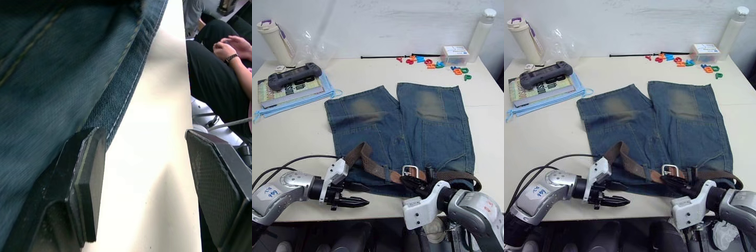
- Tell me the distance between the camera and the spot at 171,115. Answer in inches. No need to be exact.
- about 6 in
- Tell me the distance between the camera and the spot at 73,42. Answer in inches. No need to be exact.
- about 4 in
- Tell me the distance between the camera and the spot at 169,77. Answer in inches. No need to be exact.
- about 6 in
